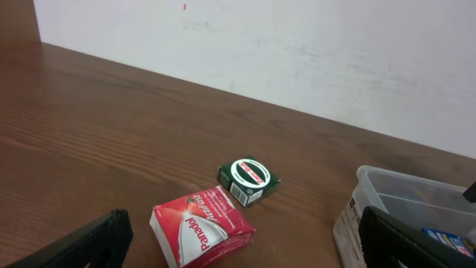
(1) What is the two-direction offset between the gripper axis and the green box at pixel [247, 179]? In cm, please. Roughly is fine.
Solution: right: 1 / down: 12
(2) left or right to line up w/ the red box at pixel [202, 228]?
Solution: left
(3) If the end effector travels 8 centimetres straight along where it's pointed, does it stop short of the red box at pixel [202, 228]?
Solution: Yes
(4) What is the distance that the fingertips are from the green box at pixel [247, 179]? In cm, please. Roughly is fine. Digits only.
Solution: 23
